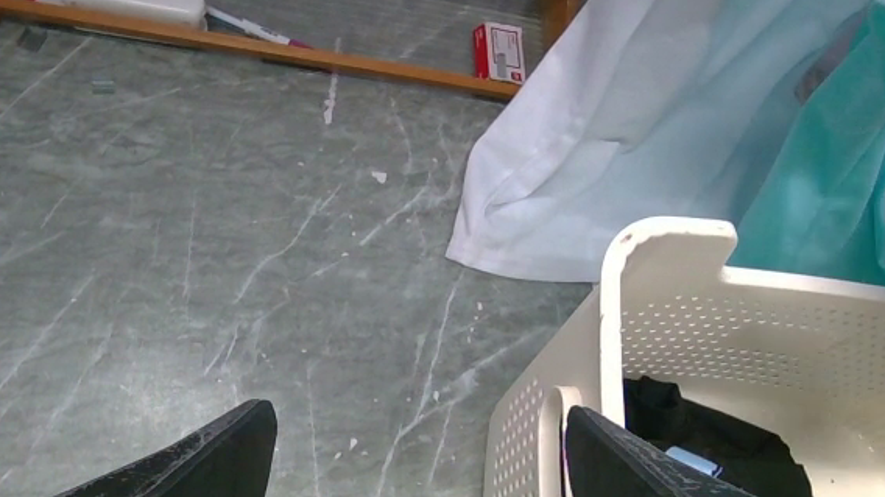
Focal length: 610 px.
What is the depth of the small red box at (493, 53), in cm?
58.4
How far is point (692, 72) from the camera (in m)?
0.472
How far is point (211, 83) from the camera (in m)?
0.491
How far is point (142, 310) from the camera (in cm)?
40.0
